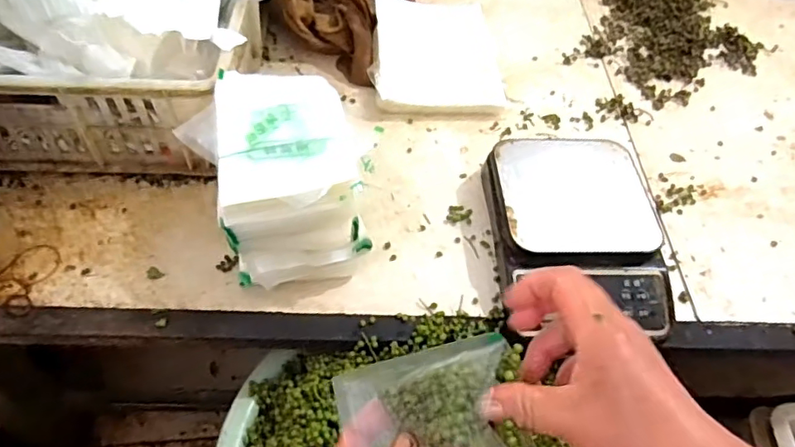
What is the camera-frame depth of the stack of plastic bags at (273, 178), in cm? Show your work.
Edges: (272, 75), (272, 287)
Actual span parallel to the image plane ≈ 19.5 cm
Span in the image = 287 - 75 = 212 px
Focal length ≈ 570 px
Depth = focal length × actual span / span in the image = 570 × 19.5 / 212 = 52.4 cm
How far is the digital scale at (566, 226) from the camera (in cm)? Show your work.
Edges: (499, 142), (663, 337)
Actual span parallel to the image plane ≈ 24.9 cm
Span in the image = √((663 - 499)² + (337 - 142)²) = 255 px
Depth = focal length × actual span / span in the image = 570 × 24.9 / 255 = 55.7 cm
